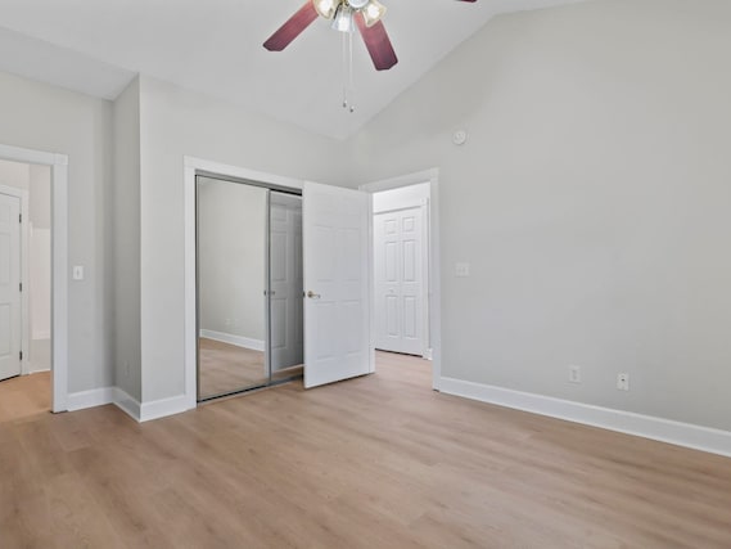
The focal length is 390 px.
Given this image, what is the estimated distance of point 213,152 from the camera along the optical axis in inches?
141

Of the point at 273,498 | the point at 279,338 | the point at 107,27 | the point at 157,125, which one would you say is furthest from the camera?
the point at 279,338

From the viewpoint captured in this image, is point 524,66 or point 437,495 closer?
point 437,495

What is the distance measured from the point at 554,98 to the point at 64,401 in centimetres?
479

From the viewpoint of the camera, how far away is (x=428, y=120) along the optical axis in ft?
13.1

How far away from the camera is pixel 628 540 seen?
5.69ft

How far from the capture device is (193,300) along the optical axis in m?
3.43

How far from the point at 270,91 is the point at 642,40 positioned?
3.02 m

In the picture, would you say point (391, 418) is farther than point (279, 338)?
No

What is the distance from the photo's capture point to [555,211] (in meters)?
3.23

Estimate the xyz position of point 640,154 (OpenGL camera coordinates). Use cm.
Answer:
(197, 86, -286)

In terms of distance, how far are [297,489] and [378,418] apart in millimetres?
1173

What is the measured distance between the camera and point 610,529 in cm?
182

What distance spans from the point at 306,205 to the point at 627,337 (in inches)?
117

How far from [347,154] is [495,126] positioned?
1891 millimetres

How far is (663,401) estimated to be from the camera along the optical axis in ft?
9.14

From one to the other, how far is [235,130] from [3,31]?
1.68 meters

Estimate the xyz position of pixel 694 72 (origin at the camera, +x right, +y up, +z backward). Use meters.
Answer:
(2.19, 1.34, -2.67)

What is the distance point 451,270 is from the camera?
3844mm

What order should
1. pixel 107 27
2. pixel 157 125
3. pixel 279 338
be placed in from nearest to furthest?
pixel 107 27, pixel 157 125, pixel 279 338

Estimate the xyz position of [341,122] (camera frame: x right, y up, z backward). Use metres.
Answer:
(-0.28, 1.74, -4.52)

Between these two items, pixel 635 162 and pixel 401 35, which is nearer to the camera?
pixel 635 162

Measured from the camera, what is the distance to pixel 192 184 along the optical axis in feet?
11.3
